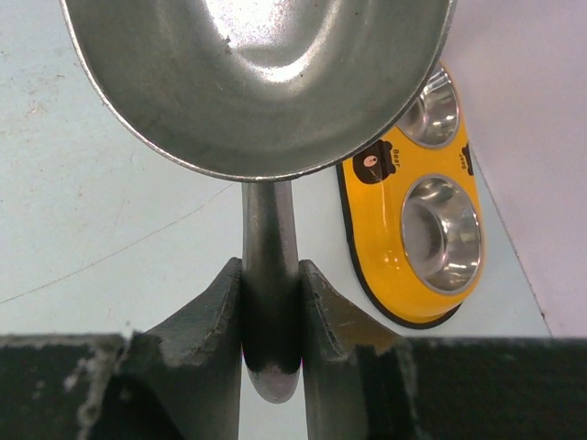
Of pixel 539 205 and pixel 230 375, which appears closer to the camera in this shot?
pixel 230 375

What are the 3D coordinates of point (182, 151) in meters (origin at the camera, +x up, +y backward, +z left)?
(0.017, -0.096, 0.027)

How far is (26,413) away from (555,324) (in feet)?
2.474

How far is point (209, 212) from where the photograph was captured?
1.189ft

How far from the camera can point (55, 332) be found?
0.923ft

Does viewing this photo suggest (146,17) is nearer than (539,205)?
Yes

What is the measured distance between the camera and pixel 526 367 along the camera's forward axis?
0.111 feet

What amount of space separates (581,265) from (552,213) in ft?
0.273

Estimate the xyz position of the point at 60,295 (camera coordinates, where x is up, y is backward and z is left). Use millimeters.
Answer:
(-57, -287, 176)

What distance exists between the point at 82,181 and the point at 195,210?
0.097 metres

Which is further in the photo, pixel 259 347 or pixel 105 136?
pixel 105 136

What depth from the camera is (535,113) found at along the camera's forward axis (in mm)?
536

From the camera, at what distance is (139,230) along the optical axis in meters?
0.326

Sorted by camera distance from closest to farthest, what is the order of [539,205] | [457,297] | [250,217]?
[250,217], [457,297], [539,205]

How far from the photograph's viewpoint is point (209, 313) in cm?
9.3

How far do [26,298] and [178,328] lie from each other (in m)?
0.259

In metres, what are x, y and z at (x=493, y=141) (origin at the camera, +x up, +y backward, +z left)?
(0.114, -0.589, -0.291)

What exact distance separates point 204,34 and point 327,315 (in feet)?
0.274

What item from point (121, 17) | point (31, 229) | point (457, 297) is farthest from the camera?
point (457, 297)

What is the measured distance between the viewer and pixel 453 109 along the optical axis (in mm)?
512

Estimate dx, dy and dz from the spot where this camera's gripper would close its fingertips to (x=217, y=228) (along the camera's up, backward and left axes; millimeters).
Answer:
(10, -215, 62)

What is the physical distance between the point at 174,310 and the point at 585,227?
543 millimetres

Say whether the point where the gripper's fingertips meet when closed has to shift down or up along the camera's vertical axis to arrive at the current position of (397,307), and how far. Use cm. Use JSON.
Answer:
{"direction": "down", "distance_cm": 8.0}

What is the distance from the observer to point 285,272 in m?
0.118

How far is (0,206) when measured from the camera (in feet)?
0.907

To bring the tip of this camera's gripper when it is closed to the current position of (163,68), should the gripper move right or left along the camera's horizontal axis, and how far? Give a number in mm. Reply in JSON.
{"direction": "left", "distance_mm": 26}

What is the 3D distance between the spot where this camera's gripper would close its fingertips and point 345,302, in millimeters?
53
